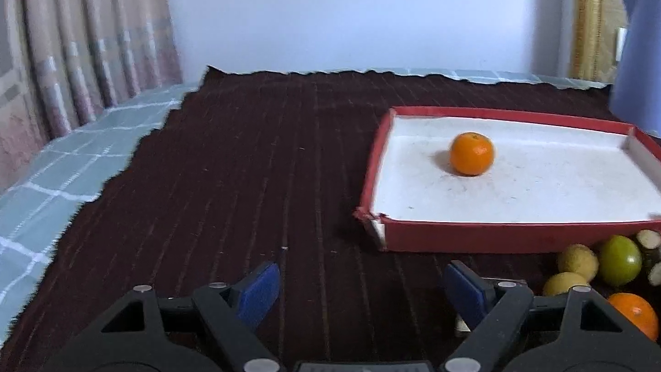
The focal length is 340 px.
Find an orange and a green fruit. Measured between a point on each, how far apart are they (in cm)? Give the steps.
Orange: at (472, 151), depth: about 28.7 cm
Green fruit: at (619, 259), depth: about 16.8 cm
Difference in the image plane: about 10.1 cm
Depth difference = 28.7 - 16.8 = 11.9 cm
Total distance = sqrt(difference in the image plane^2 + depth difference^2) = sqrt(10.1^2 + 11.9^2) = 15.6 cm
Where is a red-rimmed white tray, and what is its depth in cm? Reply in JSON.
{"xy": [566, 180], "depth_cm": 28.6}
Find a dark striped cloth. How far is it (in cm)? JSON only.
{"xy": [253, 174], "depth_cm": 32.0}
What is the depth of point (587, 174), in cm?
29.2
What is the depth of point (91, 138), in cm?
45.7
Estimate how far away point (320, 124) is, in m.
0.414
